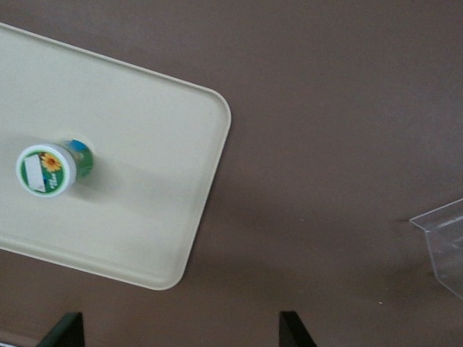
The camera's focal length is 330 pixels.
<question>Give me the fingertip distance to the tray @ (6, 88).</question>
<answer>37.1 cm</answer>
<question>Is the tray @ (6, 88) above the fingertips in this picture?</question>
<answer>yes</answer>
